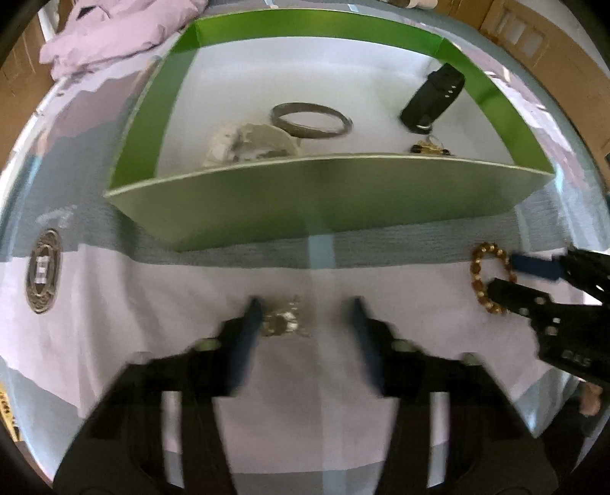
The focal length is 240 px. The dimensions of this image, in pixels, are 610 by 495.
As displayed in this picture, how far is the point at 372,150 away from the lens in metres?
0.164

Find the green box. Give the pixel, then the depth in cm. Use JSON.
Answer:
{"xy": [316, 197], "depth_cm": 9.4}

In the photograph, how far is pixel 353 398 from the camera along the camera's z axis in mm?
108

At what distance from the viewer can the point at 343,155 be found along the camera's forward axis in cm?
7.1

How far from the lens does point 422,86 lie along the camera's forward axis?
144 mm

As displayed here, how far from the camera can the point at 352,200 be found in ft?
0.334

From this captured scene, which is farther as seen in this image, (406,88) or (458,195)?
(406,88)

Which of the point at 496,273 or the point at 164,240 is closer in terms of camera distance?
the point at 164,240

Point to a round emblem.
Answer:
(43, 273)

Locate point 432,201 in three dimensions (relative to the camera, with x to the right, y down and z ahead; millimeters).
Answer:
(70, -22, 115)

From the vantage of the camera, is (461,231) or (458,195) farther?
(461,231)

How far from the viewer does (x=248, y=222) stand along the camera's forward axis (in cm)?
10.8

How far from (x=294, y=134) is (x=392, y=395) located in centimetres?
14.8

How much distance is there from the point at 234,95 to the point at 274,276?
16.7 cm

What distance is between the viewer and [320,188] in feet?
0.286

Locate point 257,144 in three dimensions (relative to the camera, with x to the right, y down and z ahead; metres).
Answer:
(-0.030, -0.060, 0.134)

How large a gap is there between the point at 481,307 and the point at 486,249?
0.046 meters

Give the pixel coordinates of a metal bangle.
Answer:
(310, 120)

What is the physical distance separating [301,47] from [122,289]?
259mm

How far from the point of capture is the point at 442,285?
13.3 cm
